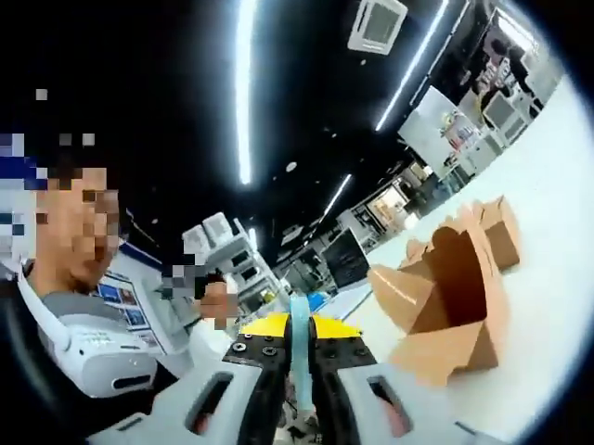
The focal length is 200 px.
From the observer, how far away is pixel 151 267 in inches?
93.44

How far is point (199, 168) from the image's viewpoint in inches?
86.89

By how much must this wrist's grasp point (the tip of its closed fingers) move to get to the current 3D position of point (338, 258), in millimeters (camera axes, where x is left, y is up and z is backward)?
(-171, -107, -791)

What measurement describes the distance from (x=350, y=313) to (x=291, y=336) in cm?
60.4

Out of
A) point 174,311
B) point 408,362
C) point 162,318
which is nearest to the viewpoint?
point 408,362

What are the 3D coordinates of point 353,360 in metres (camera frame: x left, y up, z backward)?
(-0.021, -0.054, -0.061)

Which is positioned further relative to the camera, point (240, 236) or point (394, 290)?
point (240, 236)

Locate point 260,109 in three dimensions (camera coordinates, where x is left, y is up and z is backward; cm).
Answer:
(47.5, 136.5, -200.8)

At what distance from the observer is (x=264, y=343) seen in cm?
7.3

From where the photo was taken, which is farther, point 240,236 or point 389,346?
point 240,236

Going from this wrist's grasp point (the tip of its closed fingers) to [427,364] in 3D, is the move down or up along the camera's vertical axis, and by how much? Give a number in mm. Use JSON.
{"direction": "down", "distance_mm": 56}

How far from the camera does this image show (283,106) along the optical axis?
2.13m

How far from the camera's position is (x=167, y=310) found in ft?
6.78

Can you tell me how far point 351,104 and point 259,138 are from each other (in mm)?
1624

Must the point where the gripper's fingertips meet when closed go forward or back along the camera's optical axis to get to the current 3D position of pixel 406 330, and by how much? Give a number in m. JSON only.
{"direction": "forward", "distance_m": 0.049}

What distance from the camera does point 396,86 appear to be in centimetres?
268.5

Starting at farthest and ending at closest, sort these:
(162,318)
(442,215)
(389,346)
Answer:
(162,318), (442,215), (389,346)

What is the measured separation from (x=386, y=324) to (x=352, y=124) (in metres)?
3.62

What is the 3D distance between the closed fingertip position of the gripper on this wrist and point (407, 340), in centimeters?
12.1

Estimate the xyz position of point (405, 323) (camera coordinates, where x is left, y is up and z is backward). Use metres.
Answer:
(-0.122, -0.115, -0.183)

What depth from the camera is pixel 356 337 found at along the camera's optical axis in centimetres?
7.9

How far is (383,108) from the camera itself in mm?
3179

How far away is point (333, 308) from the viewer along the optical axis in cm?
80.6

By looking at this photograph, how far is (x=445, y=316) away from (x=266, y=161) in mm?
3062

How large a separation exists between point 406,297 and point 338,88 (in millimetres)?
2922

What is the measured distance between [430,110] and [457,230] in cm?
421.3
